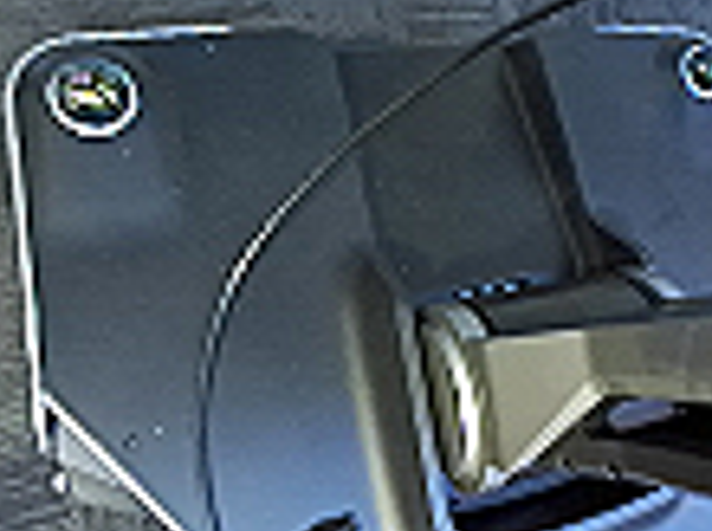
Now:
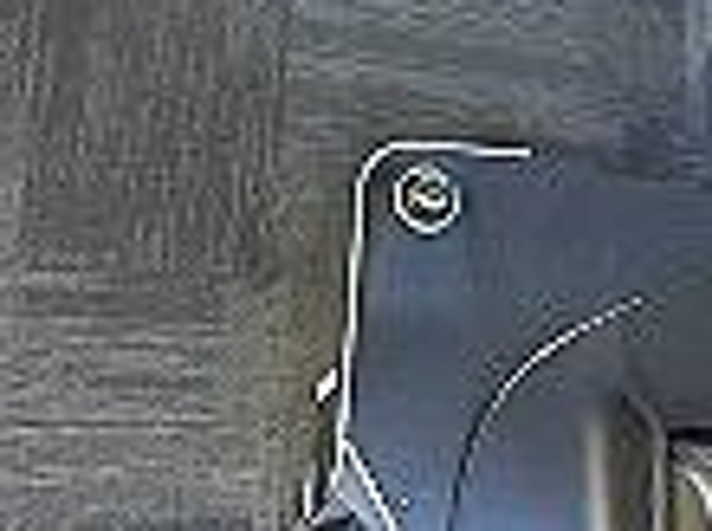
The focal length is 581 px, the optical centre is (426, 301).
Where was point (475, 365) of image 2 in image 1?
[195, 276]
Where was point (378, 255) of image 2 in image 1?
[43, 173]
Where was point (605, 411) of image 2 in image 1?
[357, 291]
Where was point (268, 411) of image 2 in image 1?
hidden
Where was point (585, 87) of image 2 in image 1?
out of view
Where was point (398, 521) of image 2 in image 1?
[127, 468]
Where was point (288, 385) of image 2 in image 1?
hidden
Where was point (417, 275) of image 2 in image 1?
[101, 188]
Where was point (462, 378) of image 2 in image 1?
[181, 293]
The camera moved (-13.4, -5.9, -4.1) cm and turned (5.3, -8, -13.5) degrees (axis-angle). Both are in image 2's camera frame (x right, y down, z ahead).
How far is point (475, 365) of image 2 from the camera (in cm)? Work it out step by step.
Same point in image 1: (195, 276)
Lens distortion: small
Without the rotation = (195, 276) rotated by (-5.3, 8, 13.5) degrees = (290, 288)
Shift in x = 290 - 475 = -185 px
Pixels from centre = 290 - 426 = -136 px
Depth = (focal length * move right - pixels from centre * move ahead) / shift = (581 * (-13.4) - (-136) * (-4.1)) / (-185) = (-7785.4 - 557.6) / (-185) = -8343 / (-185) = 45.1 cm
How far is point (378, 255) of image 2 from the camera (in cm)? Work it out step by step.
Same point in image 1: (43, 173)
Lens distortion: small
Without the rotation = (43, 173) rotated by (-5.3, 8, 13.5) degrees = (186, 167)
Shift in x = 186 - 378 = -192 px
Pixels from centre = 186 - 426 = -240 px
Depth = (focal length * move right - pixels from centre * move ahead) / shift = (581 * (-13.4) - (-240) * (-4.1)) / (-192) = (-7785.4 - 984) / (-192) = -8769.4 / (-192) = 45.7 cm
